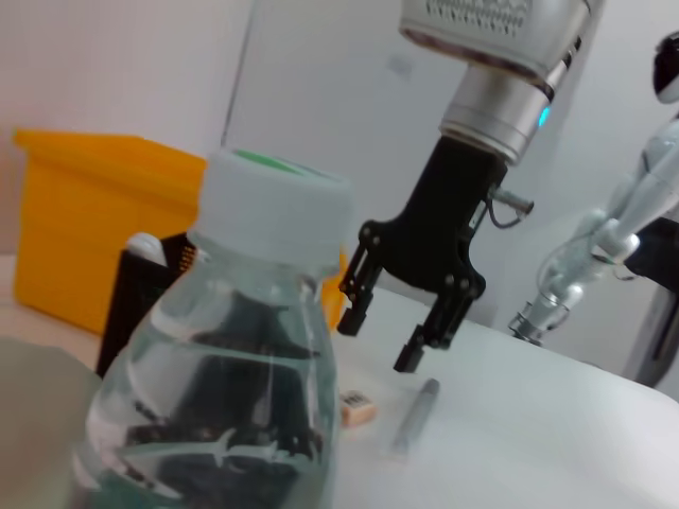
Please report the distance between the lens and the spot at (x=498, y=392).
It's 56 cm away.
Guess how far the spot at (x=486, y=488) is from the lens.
The camera is 40 cm from the spot at (x=486, y=488).
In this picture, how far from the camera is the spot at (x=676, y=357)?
Close to 188 cm.
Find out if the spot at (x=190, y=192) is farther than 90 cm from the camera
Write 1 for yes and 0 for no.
0
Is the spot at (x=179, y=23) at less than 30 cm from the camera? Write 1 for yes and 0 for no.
0
